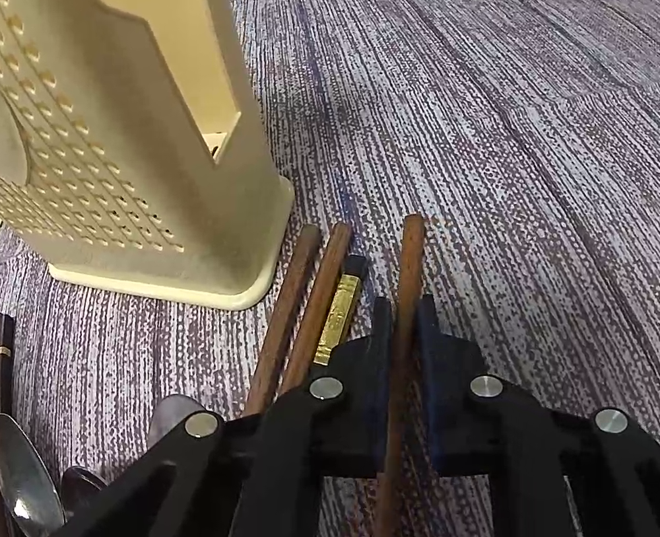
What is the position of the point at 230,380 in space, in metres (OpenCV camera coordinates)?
(-0.035, 0.039, 0.134)

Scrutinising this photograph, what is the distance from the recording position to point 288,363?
128 millimetres

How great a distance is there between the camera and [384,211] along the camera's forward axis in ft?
0.512

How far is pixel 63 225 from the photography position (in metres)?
0.125

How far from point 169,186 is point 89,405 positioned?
105 mm

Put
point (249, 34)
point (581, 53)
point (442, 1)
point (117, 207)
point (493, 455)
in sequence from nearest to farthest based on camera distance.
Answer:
point (493, 455), point (117, 207), point (581, 53), point (442, 1), point (249, 34)

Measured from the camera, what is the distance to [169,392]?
136 mm

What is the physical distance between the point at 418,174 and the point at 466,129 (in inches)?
1.37

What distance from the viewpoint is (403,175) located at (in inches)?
6.44

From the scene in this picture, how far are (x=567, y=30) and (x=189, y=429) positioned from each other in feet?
0.953

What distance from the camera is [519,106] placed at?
16.9 centimetres

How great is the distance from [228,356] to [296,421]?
71 mm

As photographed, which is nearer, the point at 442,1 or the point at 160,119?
the point at 160,119

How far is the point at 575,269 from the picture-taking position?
4.90 inches

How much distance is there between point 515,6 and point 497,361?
0.842 ft

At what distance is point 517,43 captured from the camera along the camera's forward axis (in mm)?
201

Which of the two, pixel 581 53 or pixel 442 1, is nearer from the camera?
pixel 581 53

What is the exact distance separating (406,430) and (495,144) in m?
0.124

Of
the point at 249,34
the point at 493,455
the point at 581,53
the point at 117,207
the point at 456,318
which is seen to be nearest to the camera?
the point at 493,455

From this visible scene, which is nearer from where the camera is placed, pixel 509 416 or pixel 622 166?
pixel 509 416

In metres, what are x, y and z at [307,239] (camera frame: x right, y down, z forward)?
(-0.008, -0.011, 0.150)

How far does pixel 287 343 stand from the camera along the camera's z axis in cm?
13.5

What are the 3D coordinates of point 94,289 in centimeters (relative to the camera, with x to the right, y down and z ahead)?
(-11.2, 1.4, 16.8)
